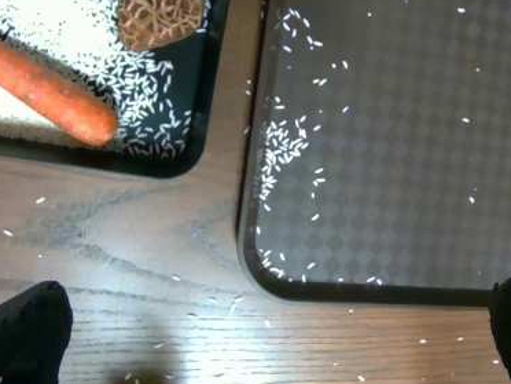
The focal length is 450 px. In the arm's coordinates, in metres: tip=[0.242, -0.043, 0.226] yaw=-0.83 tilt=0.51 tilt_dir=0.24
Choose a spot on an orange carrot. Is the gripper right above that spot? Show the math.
Orange carrot: pixel (73, 109)
Where the gripper would land: (196, 185)
Offset right in the picture ≈ -0.078 m
Offset up in the picture ≈ 0.051 m
Picture right, in the arm's axes = (cos(yaw), sin(yaw)) = (cos(-0.83), sin(-0.83)) = (0.675, -0.738)
Picture up, in the arm's axes = (-sin(yaw), cos(yaw)) = (0.738, 0.675)
Move = offset right × picture right + offset up × picture up = -0.078 × (0.675, -0.738) + 0.051 × (0.738, 0.675) = (-0.015, 0.092) m
Target = tip + move = (0.242, -0.043) + (-0.015, 0.092) = (0.227, 0.049) m
Distance to move = √((-0.015)² + 0.092²) = 0.093 m
Lined up (within 0.02 m)? 0.093 ≥ 0.02, so no
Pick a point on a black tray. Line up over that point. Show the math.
Black tray: pixel (451, 152)
Where the gripper would land: (196, 185)
Offset right in the picture ≈ 0.207 m
Offset up in the picture ≈ 0.025 m
Picture right, in the arm's axes = (cos(yaw), sin(yaw)) = (cos(-0.83), sin(-0.83)) = (0.675, -0.738)
Picture up, in the arm's axes = (-sin(yaw), cos(yaw)) = (0.738, 0.675)
Move = offset right × picture right + offset up × picture up = 0.207 × (0.675, -0.738) + 0.025 × (0.738, 0.675) = (0.158, -0.136) m
Target = tip + move = (0.242, -0.043) + (0.158, -0.136) = (0.400, -0.179) m
Distance to move = √(0.158² + (-0.136)²) = 0.208 m
Lined up before moving (within 0.02 m)? 0.208 ≥ 0.02, so no
